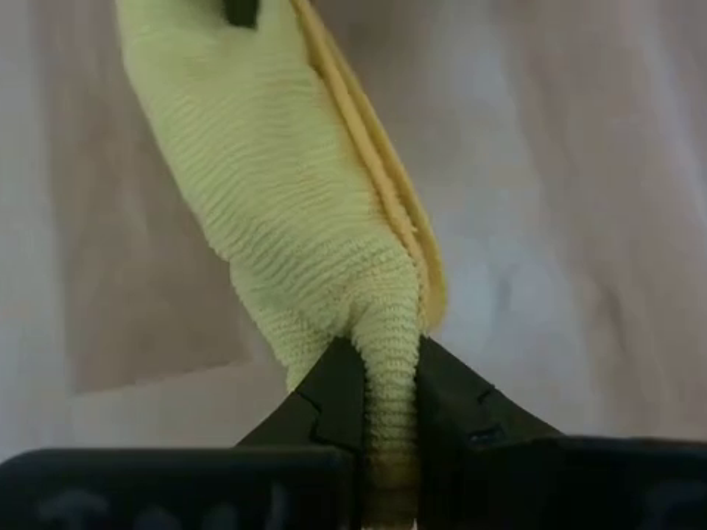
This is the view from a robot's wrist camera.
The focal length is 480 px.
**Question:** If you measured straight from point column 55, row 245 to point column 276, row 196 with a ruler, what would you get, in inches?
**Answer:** 2.8 in

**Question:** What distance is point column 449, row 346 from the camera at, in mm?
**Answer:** 126 mm

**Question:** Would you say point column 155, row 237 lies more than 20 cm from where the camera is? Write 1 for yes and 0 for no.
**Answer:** 0

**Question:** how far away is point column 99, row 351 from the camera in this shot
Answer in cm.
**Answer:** 12.1 cm

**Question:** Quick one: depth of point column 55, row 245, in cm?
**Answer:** 12.5 cm

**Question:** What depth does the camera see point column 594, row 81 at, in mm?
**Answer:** 140 mm

